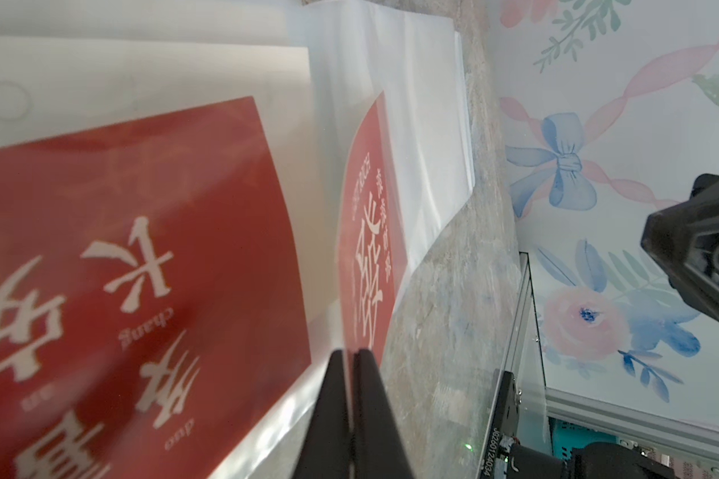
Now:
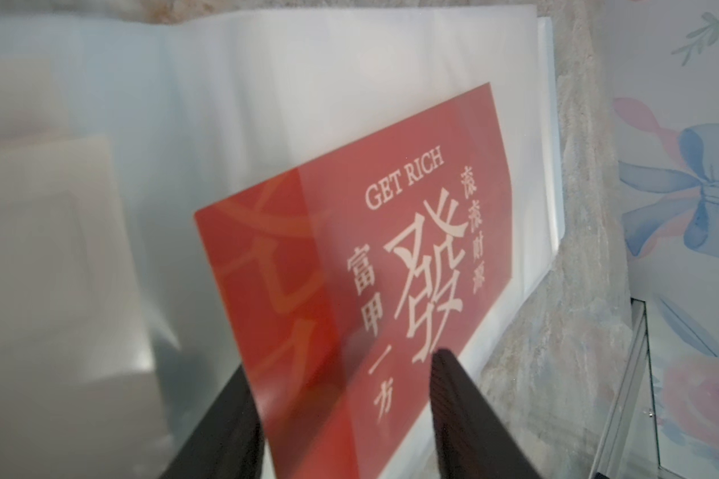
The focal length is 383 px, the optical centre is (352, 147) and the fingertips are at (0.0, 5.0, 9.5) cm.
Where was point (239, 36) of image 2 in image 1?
[339, 11]
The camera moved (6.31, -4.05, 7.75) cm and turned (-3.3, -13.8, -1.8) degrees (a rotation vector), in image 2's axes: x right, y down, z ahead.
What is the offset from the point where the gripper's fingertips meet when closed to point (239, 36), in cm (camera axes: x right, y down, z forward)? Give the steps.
Same point in image 1: (339, 11)
Lens distortion: small
Corrected for the turn = (339, 11) rotated by (3.3, 13.8, 1.8) degrees = (438, -17)
Shift in x = 438 − 239 = 199 px
Pixels from centre = 438 − 352 = 86 px
Depth = (focal length × move right − pixels from centre × move ahead) ÷ shift = (383 × 6.31 − 86 × 7.75) ÷ 199 = (2416.73 − 666.5) ÷ 199 = 1750.23 ÷ 199 = 8.8 cm
Right of the camera = (x − centre x) × depth ÷ focal length = (239 − 352) × 8.8 ÷ 383 = -2.6 cm
Down from the camera = (y − centre y) × depth ÷ focal length = (36 − 147) × 8.8 ÷ 383 = -2.6 cm
Offset = (right, down, depth) − fingertips = (-2.6, -2.6, 8.8) − (0.0, 5.0, 9.5) = (-2.6, -7.6, -0.7) cm
Between the fingers? no
